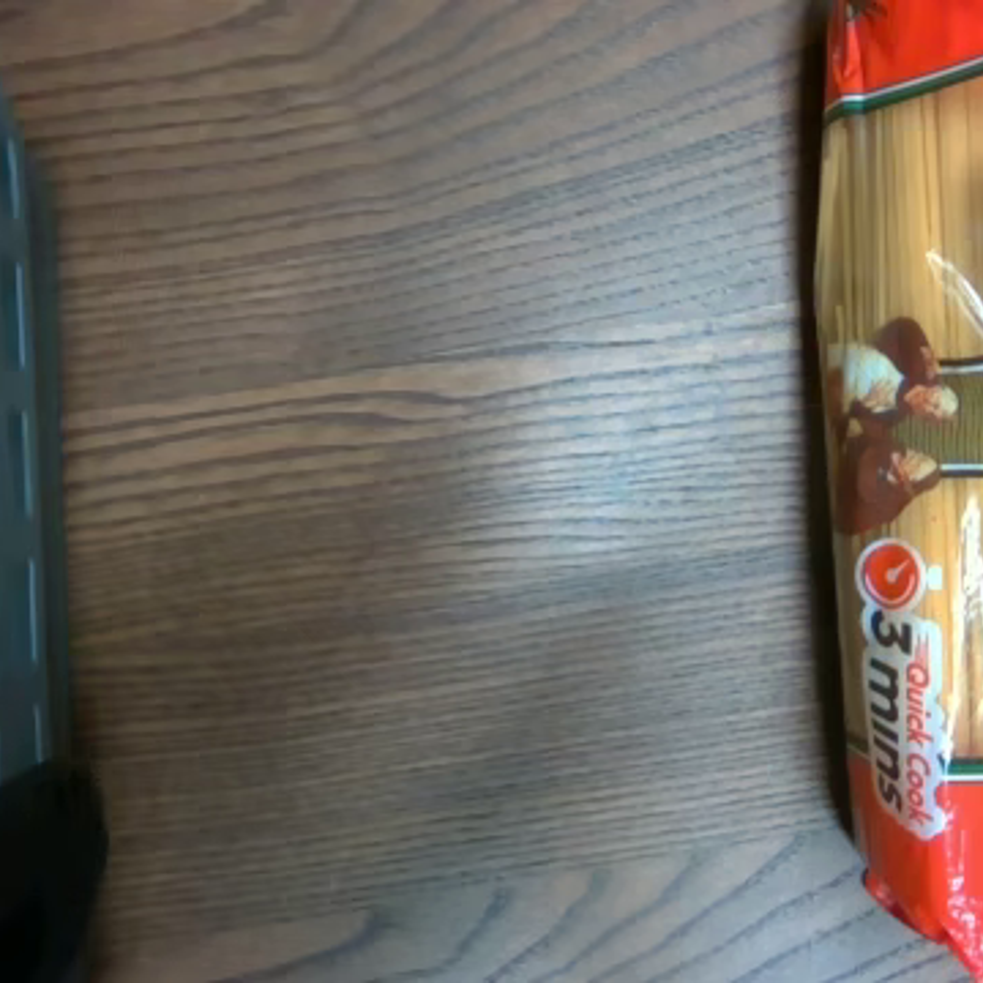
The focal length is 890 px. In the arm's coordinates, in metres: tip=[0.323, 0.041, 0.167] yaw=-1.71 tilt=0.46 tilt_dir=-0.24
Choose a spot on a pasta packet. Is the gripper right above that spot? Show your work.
Pasta packet: pixel (965, 435)
Going straight down, the gripper lands at: (521, 608)
Error right in the image ≈ 0.111 m
Error up in the image ≈ 0.051 m
Image right, in the arm's axes = (cos(yaw), sin(yaw)) = (cos(-1.71), sin(-1.71)) = (-0.139, -0.990)
Image up, in the arm's axes = (-sin(yaw), cos(yaw)) = (0.990, -0.139)
Move = error right × image right + error up × image up = 0.111 × (-0.139, -0.990) + 0.051 × (0.990, -0.139) = (0.035, -0.117) m
Target = tip + move = (0.323, 0.041) + (0.035, -0.117) = (0.358, -0.076) m
Distance to move = √(0.035² + (-0.117)²) = 0.122 m
Lined up (within 0.02 m)? 0.122 ≥ 0.02, so no
